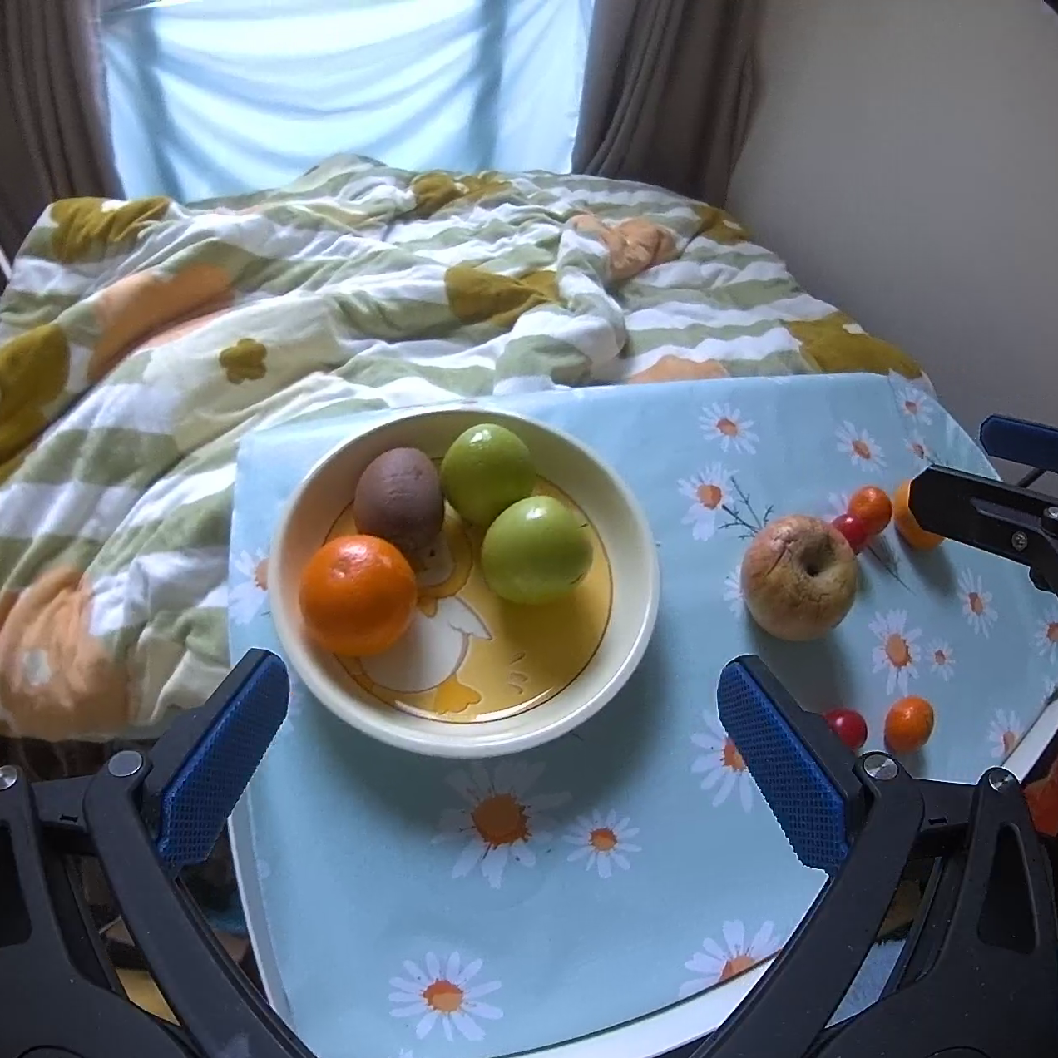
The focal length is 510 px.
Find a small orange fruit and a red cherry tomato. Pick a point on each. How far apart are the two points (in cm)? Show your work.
Small orange fruit: at (358, 587), depth ≈ 21.7 cm
Red cherry tomato: at (848, 726), depth ≈ 21.9 cm
Offset in the image plane ≈ 26.9 cm
Depth offset = 21.9 - 21.7 = 0.2 cm
Straight-line distance = sqrt(offset in the image plane^2 + depth offset^2) = sqrt(26.9^2 + 0.2^2) = 26.9 cm
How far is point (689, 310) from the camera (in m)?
0.79
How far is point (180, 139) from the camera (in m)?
0.88
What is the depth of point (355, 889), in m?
0.18
